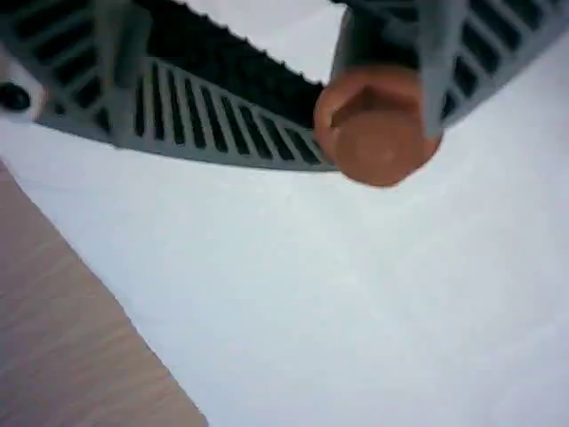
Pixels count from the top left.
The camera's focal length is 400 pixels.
* **pixel (60, 163) distance from lens:** 0.26 metres
* **spatial distance pixel (388, 321) to pixel (304, 280):** 0.07 metres
* **camera depth of pixel (551, 170):** 0.29 metres
* **more remote of pixel (16, 348) and pixel (304, 280):** pixel (304, 280)
* **pixel (460, 231)–pixel (16, 348) distance:** 0.30 metres
* **spatial distance pixel (437, 276) to pixel (60, 163):** 0.27 metres
* **camera-to-pixel (388, 321) distance:** 0.28 metres
